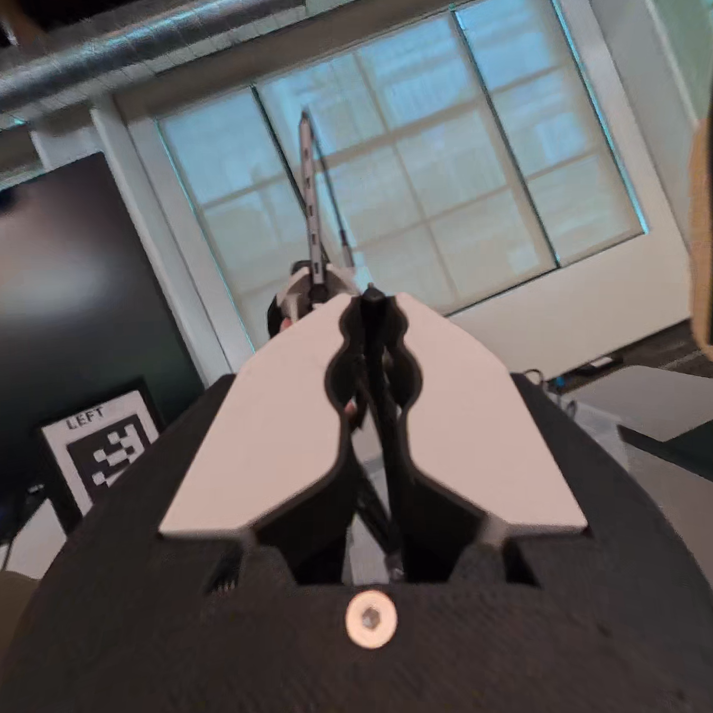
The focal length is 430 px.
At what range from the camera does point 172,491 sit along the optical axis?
0.239ft

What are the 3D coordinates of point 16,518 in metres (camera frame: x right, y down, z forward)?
(-1.108, 0.518, 1.515)

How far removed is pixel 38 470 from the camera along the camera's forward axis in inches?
60.46

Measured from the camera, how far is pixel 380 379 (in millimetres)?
131

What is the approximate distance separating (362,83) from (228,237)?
147.0 cm

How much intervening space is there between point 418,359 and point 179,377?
153.1cm

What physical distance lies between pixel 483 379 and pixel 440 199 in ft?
10.44

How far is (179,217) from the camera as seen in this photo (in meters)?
2.91

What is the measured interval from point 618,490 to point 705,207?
42.2 cm

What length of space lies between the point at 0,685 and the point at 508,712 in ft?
0.18

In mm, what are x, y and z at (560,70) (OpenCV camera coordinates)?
(1519, -2134, 2900)

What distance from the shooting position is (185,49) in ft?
7.26

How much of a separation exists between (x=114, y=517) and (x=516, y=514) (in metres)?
0.06

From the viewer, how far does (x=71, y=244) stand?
1458 millimetres

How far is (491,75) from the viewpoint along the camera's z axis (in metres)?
2.91

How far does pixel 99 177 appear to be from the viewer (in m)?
1.44

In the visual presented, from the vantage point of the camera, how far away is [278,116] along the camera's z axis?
2.92 meters

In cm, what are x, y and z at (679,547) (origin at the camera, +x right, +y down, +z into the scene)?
(4.7, 2.7, 6.1)
